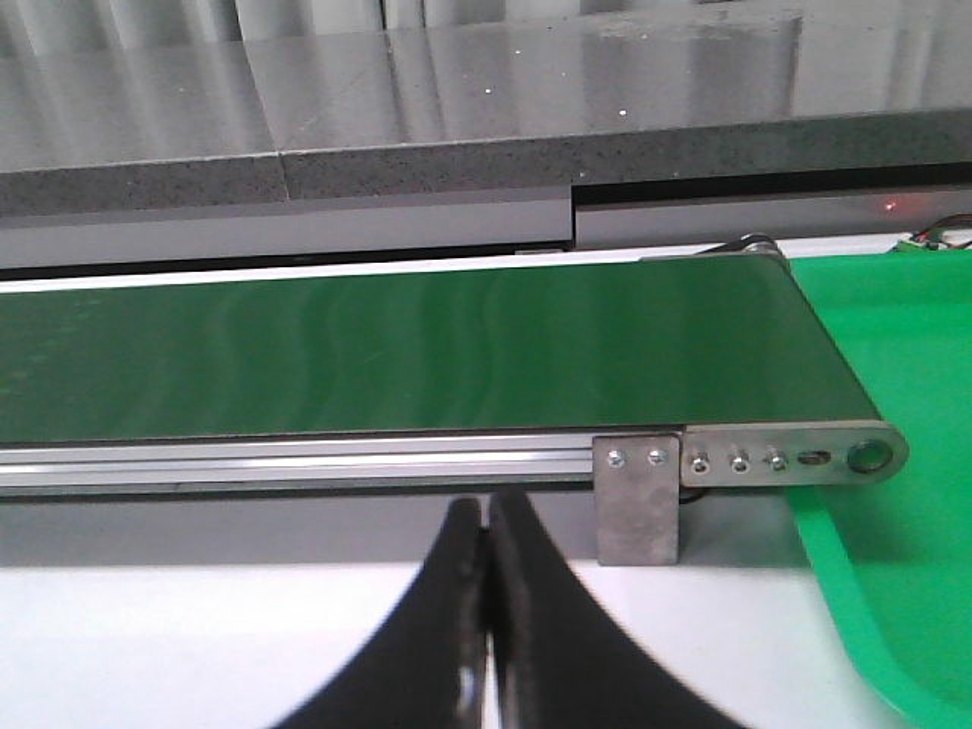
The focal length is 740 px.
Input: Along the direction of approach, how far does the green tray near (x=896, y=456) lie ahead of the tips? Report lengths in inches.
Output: Roughly 5.5 in.
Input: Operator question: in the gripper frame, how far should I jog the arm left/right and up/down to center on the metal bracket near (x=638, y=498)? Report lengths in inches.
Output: Go 2.4 in to the right and 3.5 in down.
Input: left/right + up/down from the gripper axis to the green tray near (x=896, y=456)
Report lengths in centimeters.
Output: The in-plane displacement from the gripper axis to the green tray near (x=896, y=456) amounts to 14.9 cm to the right and 6.1 cm down.
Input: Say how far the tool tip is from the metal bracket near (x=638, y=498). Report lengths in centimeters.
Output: It measures 19.1 cm.
